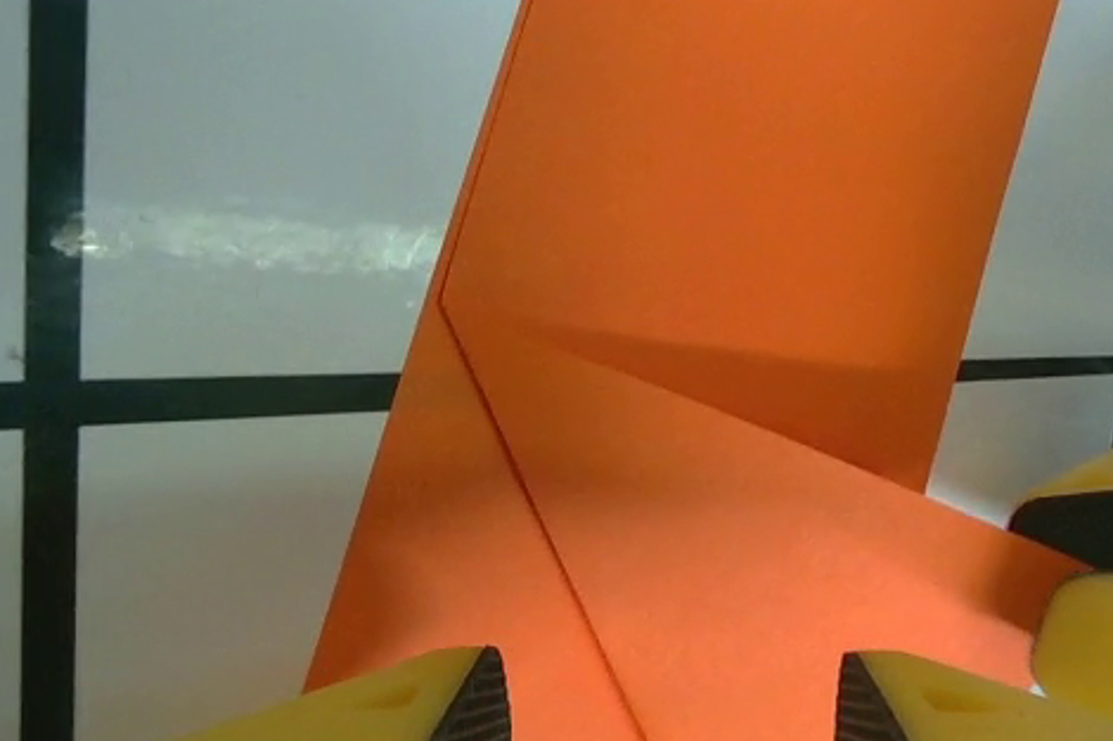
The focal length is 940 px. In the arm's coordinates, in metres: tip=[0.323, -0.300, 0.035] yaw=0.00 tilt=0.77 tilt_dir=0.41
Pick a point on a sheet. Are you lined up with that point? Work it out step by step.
Sheet: pixel (782, 204)
Spot straight below the gripper: (536, 610)
Error right in the image ~ 0.039 m
Error up in the image ~ 0.047 m
Image right, in the arm's axes = (cos(yaw), sin(yaw)) = (cos(0.00), sin(0.00)) = (1.000, 0.000)
Image up, in the arm's axes = (-sin(yaw), cos(yaw)) = (0.000, 1.000)
Move = error right * image right + error up * image up = 0.039 * (1.000, 0.000) + 0.047 * (0.000, 1.000) = (0.039, 0.047) m
New position = tip + move = (0.323, -0.300) + (0.039, 0.047) = (0.362, -0.253) m
Distance to move = sqrt(0.039**2 + 0.047**2) = 0.061 m
Lined up (within 0.02 m)? 0.061 >= 0.02, so no
